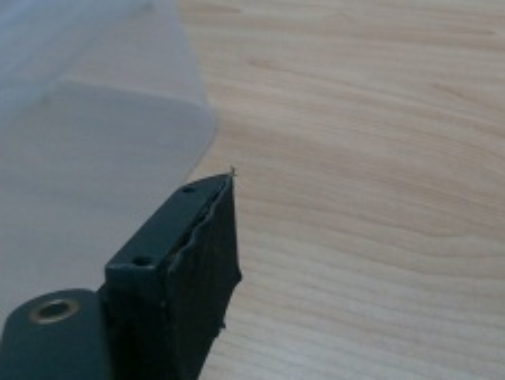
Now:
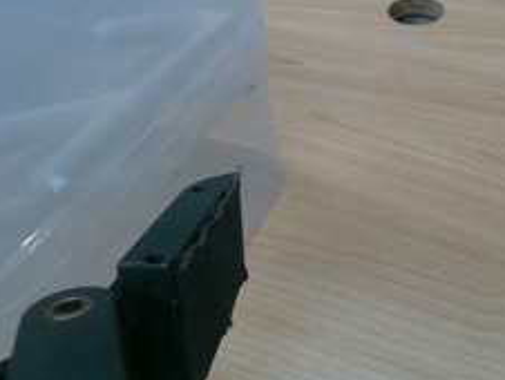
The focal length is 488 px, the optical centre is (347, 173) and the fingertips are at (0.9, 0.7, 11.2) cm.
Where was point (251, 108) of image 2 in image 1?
[157, 40]
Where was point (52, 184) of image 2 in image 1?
out of view
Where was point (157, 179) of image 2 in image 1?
[4, 106]
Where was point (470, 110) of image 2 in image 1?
[424, 45]
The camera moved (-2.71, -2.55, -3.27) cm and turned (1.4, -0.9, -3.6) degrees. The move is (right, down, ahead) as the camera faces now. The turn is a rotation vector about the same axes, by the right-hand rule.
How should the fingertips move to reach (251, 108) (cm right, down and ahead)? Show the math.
In image 1: (157, 40)
Lens distortion: small
Without the rotation = (157, 40) rotated by (-1.4, 0.9, 3.6) degrees = (175, 42)
Shift in x = 175 − 251 = -76 px
Pixels from centre = 175 − 347 = -172 px
Depth = (focal length × move right − pixels from centre × move ahead) ÷ shift = (488 × (-2.71) − (-172) × (-3.27)) ÷ (-76) = (-1322.48 − 562.44) ÷ (-76) = -1884.92 ÷ (-76) = 24.8 cm
Right of the camera = (x − centre x) × depth ÷ focal length = (251 − 347) × 24.8 ÷ 488 = -4.9 cm
Down from the camera = (y − centre y) × depth ÷ focal length = (108 − 173) × 24.8 ÷ 488 = -3.3 cm
Offset = (right, down, depth) − fingertips = (-4.9, -3.3, 24.8) − (0.9, 0.7, 11.2) = (-5.8, -4.0, 13.6) cm
Between the fingers? no
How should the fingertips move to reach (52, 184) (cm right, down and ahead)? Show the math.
In image 1: out of view, so can't triangulate
Depth by eye ≈ 14.7 cm
Right of the camera = (x − centre x) × depth ÷ focal length = (52 − 347) × 14.7 ÷ 488 = -8.9 cm
Down from the camera = (y − centre y) × depth ÷ focal length = (184 − 173) × 14.7 ÷ 488 = 0.3 cm
Offset = (right, down, depth) − fingertips = (-8.9, 0.3, 14.7) − (0.9, 0.7, 11.2) = (-9.8, -0.4, 3.5) cm
Between the fingers? no
